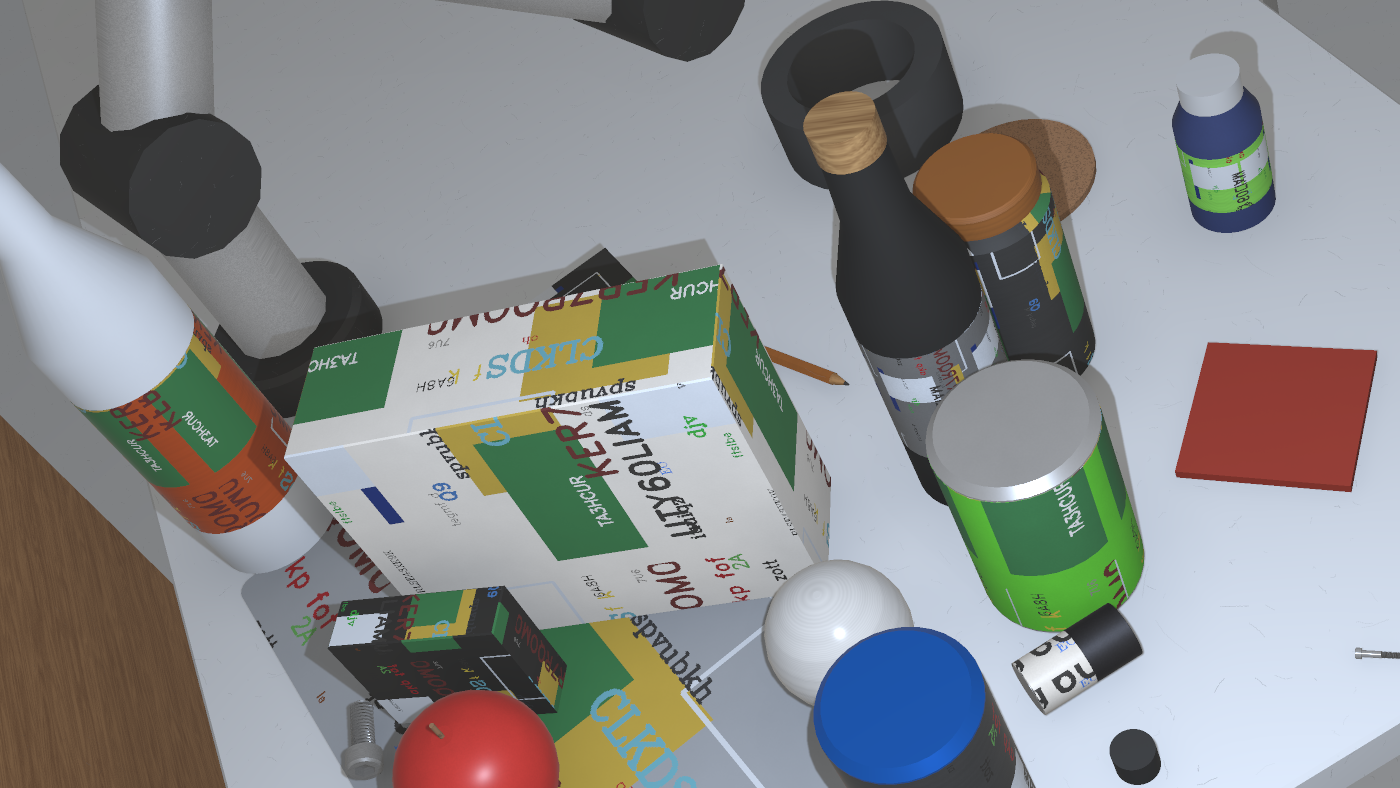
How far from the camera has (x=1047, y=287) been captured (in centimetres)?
83.8

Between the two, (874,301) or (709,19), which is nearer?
(874,301)

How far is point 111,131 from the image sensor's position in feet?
3.169

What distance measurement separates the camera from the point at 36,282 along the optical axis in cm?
86.0

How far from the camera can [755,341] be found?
0.821m

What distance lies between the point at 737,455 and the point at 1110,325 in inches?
9.14

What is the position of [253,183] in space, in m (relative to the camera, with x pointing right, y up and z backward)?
(-0.245, 0.116, -0.993)

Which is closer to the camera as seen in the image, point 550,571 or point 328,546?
point 550,571

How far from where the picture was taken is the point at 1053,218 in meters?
0.825

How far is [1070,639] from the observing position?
773mm

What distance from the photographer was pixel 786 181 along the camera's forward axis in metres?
1.063

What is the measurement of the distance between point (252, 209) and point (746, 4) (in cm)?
36.9

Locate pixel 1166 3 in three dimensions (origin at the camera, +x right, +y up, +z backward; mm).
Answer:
(269, 225, -1043)

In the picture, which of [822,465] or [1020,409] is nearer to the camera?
[1020,409]

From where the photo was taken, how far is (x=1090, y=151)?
984 millimetres

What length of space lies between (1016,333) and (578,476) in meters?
0.218

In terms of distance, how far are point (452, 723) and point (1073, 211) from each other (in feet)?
1.398
